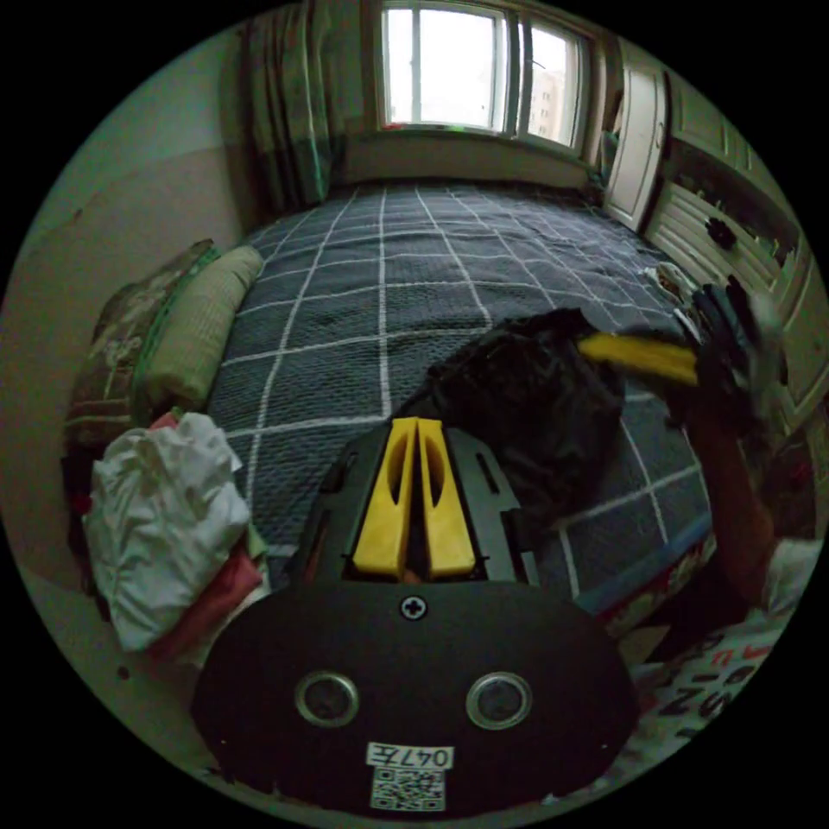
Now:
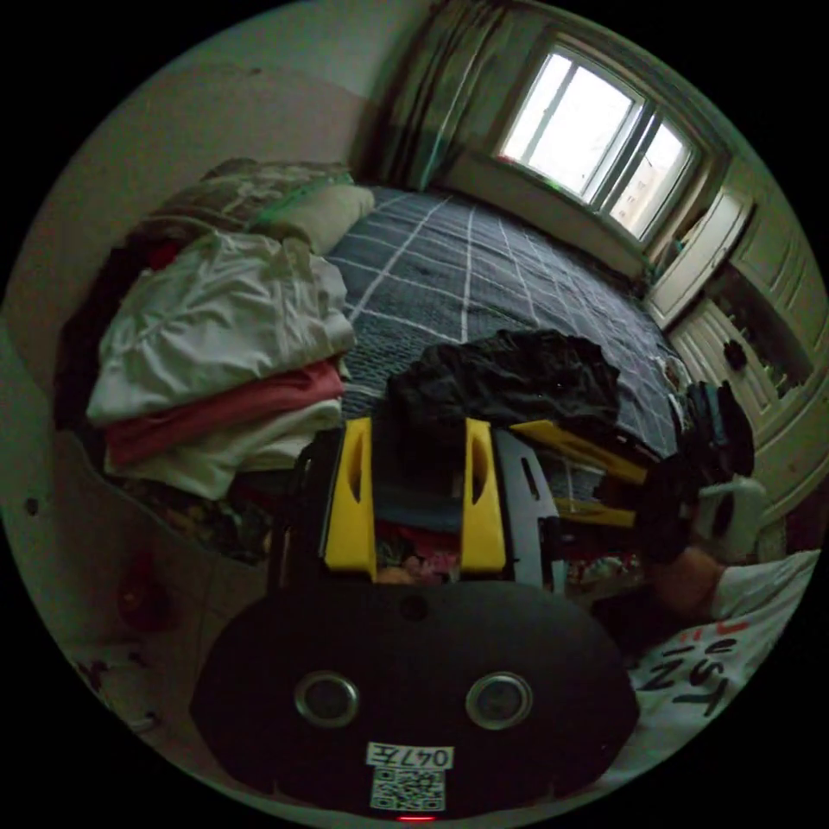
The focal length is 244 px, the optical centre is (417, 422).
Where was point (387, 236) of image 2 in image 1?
[283, 289]
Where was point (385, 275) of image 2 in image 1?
[282, 353]
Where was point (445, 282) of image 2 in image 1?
[353, 322]
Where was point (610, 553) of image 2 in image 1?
[637, 597]
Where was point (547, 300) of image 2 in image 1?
[493, 268]
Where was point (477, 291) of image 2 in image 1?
[397, 312]
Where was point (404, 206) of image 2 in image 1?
[304, 232]
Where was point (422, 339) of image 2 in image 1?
[332, 442]
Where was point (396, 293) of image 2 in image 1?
[295, 379]
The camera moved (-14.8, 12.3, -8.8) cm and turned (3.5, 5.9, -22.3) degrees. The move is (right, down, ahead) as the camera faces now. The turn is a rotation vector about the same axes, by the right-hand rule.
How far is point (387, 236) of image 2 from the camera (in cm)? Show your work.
Same point in image 1: (283, 289)
Lens distortion: too large to triangulate
Depth ~ 57.0 cm
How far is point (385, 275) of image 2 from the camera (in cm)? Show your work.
Same point in image 1: (282, 353)
Lens distortion: too large to triangulate
Depth ~ 45.1 cm
